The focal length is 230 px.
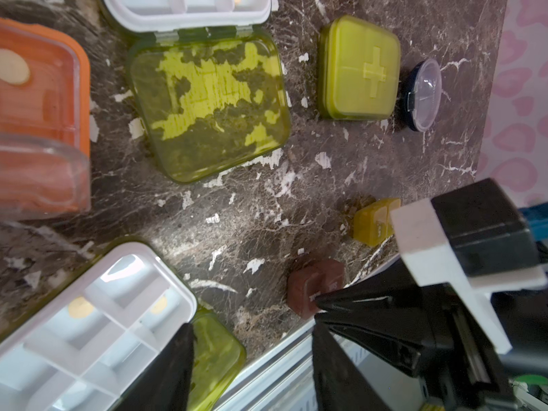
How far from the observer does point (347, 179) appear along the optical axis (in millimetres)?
253

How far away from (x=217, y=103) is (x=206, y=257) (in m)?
0.10

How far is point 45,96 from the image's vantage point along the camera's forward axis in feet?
0.28

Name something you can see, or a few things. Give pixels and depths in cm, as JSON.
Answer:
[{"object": "orange pillbox", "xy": [2, 89], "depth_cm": 7.7}, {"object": "cross", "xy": [375, 72], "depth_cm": 21.0}]

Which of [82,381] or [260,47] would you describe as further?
[260,47]

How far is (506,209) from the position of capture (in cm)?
10.1

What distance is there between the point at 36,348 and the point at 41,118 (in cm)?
9.4

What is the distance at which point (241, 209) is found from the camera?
17.3 cm

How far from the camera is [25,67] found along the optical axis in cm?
8.0

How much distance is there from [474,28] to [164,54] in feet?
1.62

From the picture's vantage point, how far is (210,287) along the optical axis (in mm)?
167

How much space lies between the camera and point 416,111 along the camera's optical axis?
28.1 centimetres

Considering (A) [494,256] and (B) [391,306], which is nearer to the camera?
(A) [494,256]

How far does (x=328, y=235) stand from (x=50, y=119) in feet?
0.75

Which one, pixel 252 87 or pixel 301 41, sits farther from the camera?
pixel 301 41

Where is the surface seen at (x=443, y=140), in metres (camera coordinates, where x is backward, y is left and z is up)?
(-0.401, -0.272, 0.099)

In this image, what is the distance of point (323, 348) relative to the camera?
3.26 inches

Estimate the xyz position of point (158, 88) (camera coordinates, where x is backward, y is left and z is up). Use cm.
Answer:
(-12.1, 6.4, 6.0)
